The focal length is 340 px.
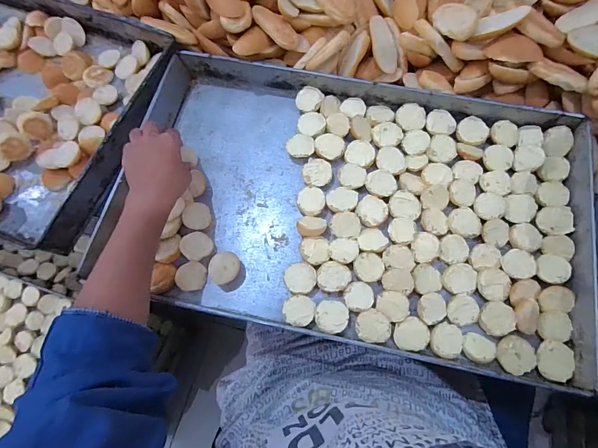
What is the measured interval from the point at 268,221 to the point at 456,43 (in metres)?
0.360

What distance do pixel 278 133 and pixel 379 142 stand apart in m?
0.158

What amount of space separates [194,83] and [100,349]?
0.431m

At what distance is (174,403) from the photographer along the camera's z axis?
973mm

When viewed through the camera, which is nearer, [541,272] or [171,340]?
[541,272]

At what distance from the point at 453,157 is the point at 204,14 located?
422 millimetres

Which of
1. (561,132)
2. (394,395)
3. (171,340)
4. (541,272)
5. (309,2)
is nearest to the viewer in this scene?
(394,395)

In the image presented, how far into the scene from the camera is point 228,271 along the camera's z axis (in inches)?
18.20

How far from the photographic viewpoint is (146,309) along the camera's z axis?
390 millimetres

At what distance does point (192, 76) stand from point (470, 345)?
0.574 meters

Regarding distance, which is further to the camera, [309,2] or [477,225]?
[309,2]

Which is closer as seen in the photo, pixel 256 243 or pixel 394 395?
pixel 394 395

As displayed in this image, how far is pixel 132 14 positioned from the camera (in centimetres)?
56.3

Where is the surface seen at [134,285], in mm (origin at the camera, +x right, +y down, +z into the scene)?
(-172, 65, 384)

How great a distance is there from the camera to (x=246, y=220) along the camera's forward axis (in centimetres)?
50.6

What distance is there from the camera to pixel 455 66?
480mm

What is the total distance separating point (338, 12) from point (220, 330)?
2.887ft

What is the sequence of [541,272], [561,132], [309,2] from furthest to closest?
1. [309,2]
2. [561,132]
3. [541,272]

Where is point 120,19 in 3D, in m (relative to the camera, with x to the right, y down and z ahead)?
(-0.271, -0.316, 0.562)

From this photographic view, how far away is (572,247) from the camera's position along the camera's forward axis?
1.345ft

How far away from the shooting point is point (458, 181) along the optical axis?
0.468 meters

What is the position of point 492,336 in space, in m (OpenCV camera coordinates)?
(0.245, 0.143, 0.413)

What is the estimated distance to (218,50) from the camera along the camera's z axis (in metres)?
0.560
